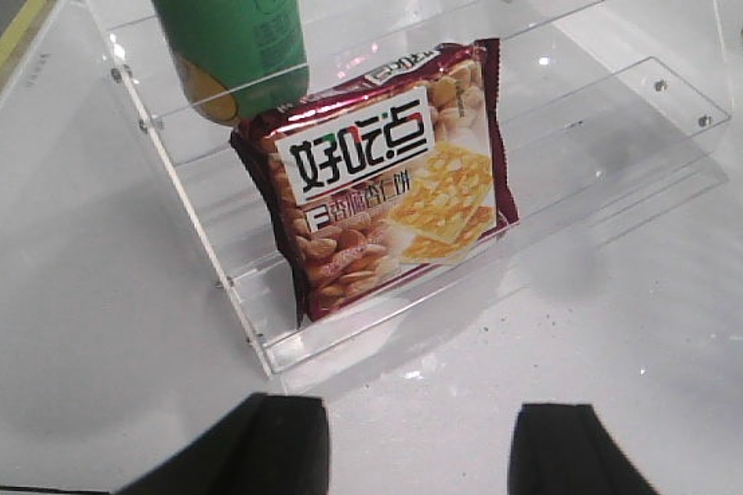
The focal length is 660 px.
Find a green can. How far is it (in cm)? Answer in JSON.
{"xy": [228, 43], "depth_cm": 29.8}
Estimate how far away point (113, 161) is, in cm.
46.0
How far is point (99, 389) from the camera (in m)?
0.364
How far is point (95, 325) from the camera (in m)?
0.387
